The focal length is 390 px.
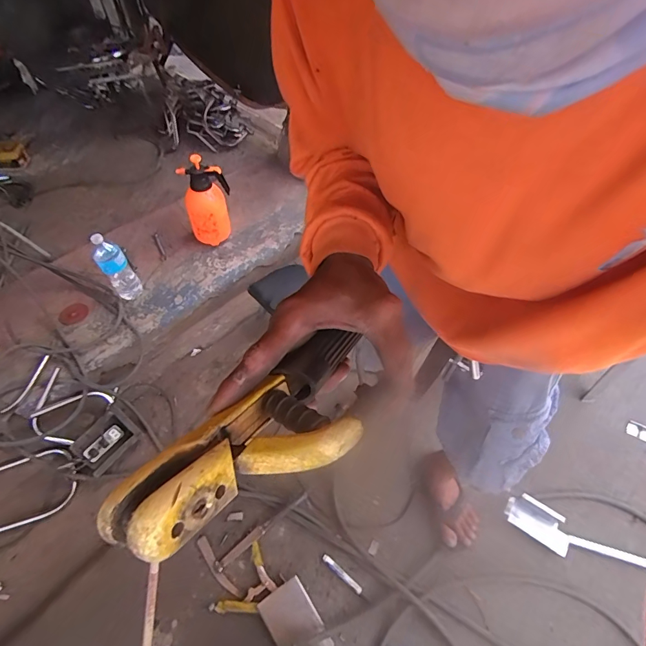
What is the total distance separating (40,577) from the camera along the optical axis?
0.979m

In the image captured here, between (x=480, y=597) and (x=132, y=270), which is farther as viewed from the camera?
(x=132, y=270)

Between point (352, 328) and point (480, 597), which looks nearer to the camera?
point (352, 328)

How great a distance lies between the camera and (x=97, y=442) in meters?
1.096

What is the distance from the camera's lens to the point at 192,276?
136.6cm

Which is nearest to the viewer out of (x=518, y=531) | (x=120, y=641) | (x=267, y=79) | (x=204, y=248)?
(x=120, y=641)

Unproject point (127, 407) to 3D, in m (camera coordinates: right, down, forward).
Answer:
(-0.598, 0.260, 1.199)

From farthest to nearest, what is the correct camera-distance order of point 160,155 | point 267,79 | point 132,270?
point 267,79 > point 160,155 > point 132,270

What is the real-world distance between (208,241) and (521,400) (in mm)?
1161

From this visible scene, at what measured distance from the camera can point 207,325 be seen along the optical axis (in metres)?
1.376

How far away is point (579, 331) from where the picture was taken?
261 mm

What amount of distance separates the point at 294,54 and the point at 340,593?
1032 millimetres

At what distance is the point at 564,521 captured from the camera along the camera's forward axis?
3.177 feet

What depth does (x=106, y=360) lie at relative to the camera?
1189 mm

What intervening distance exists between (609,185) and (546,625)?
1108mm

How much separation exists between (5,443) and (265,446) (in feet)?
3.888

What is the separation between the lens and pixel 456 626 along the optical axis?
889 mm

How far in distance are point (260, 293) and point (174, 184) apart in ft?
2.591

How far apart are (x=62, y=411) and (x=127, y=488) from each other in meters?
1.136

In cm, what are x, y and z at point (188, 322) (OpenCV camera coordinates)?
(-46.0, -0.1, 134.4)

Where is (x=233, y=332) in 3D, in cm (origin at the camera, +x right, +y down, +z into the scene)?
(-31.9, 3.3, 139.7)

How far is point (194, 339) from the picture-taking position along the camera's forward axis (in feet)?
4.438

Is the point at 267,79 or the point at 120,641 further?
the point at 267,79
